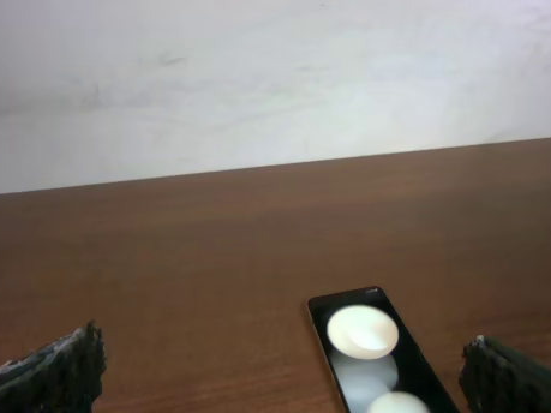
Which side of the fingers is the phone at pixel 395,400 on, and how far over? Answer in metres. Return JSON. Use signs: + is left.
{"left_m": -0.070}
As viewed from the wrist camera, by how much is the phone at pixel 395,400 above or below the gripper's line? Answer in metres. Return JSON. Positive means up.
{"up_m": -0.151}
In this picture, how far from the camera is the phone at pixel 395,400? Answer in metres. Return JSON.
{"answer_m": 0.259}
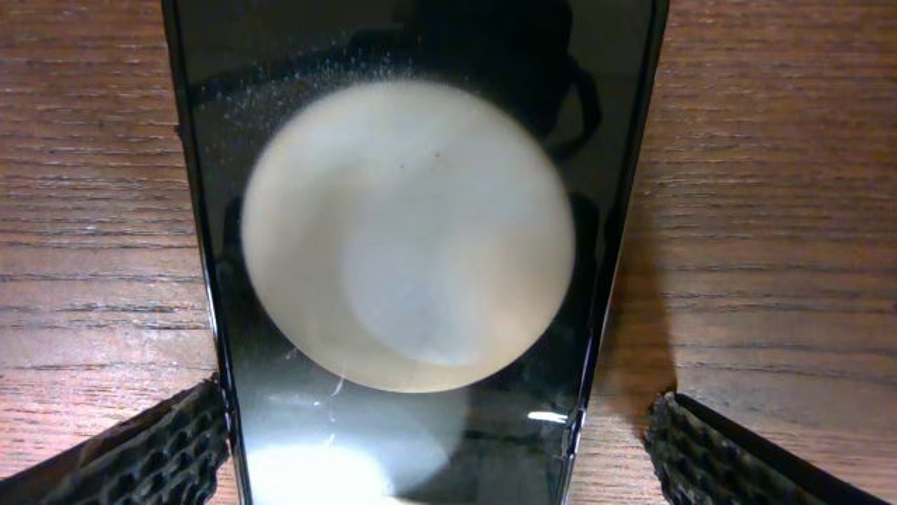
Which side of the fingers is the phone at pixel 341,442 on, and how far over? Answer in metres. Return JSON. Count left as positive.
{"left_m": 0.023}
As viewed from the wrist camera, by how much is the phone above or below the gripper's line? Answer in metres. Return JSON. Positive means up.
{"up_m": -0.011}
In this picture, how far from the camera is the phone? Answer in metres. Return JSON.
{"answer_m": 0.102}
